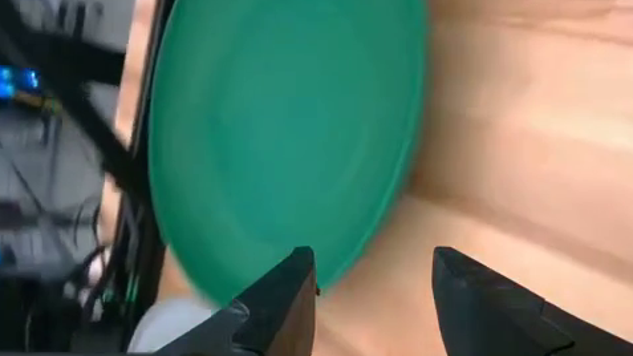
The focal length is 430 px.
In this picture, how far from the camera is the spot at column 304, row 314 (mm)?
80 millimeters
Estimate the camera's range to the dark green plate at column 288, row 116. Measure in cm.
27.9 centimeters
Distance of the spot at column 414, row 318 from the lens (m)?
0.205 meters
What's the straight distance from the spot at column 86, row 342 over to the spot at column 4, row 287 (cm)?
7.9 centimeters
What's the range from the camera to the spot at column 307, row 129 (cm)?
26.6 centimeters
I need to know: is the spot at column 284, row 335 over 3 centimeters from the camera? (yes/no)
yes
